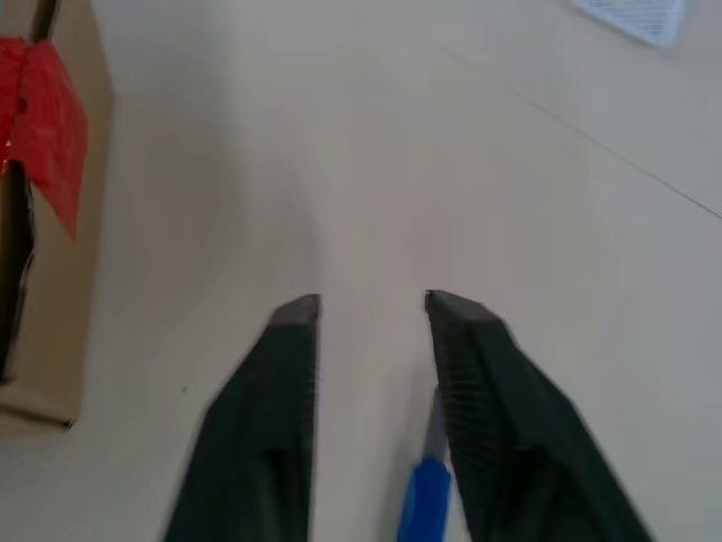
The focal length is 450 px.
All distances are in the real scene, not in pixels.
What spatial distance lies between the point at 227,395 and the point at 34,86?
0.368ft

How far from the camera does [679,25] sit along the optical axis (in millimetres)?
343

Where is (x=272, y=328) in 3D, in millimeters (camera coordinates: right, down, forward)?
(-14, 10, 77)

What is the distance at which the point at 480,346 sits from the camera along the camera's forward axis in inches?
2.75

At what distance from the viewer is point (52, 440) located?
140mm

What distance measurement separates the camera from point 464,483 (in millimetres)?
75

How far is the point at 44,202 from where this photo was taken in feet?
0.389

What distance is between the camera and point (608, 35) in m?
0.319

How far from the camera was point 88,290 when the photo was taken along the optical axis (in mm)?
156

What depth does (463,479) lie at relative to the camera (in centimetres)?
7.4

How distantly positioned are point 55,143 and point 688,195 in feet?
1.038

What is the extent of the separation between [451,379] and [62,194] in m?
0.125

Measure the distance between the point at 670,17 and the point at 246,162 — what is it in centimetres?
34.5

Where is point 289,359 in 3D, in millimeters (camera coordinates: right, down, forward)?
(-10, 14, 70)

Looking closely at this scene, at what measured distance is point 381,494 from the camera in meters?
0.141

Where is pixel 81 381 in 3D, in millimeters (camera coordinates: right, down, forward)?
(-90, 37, 146)
